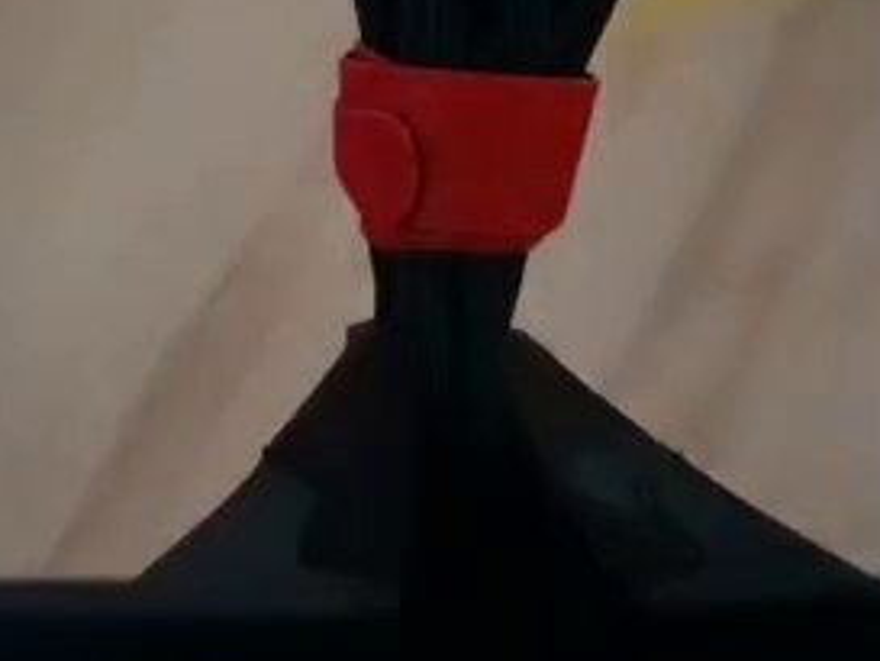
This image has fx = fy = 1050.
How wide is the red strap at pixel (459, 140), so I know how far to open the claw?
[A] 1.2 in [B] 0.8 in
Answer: [B] 0.8 in
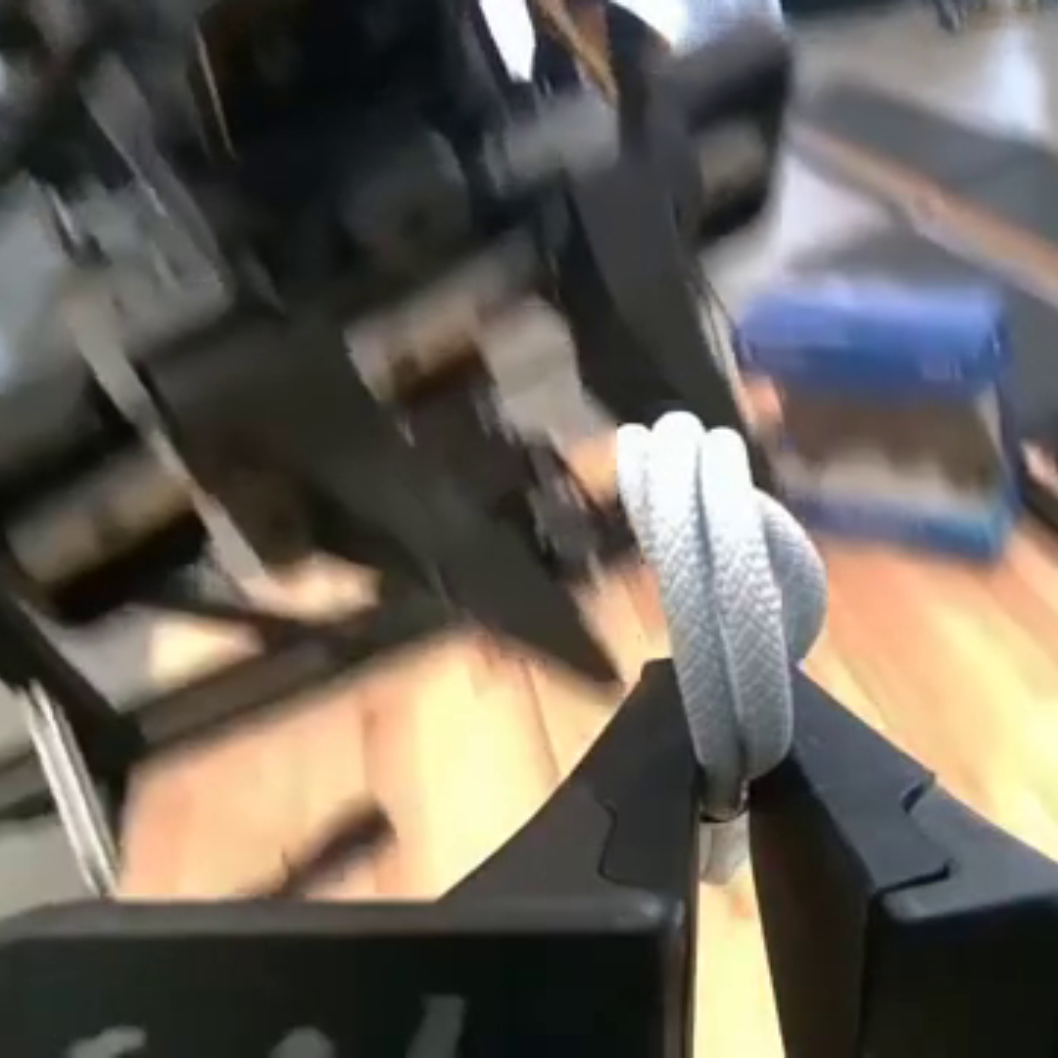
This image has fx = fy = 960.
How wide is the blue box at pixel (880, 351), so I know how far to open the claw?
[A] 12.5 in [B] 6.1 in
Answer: [B] 6.1 in
